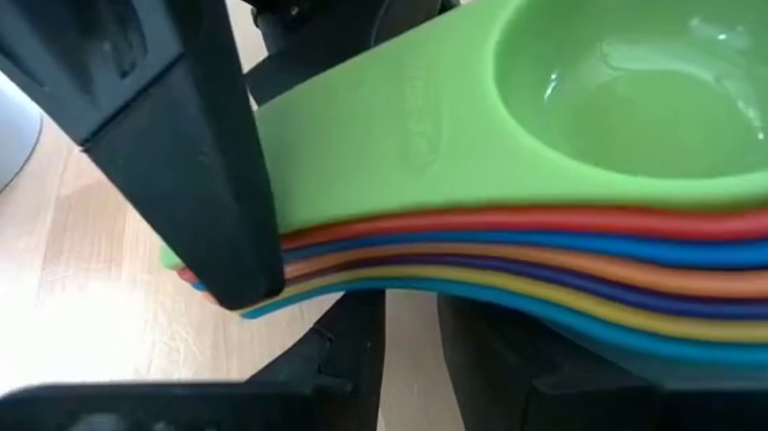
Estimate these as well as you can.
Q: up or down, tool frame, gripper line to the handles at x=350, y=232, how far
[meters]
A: Approximately 0.030 m up.
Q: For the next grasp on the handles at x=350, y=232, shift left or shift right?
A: From what I can see, left.
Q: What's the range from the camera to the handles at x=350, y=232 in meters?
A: 0.068 m from the camera.
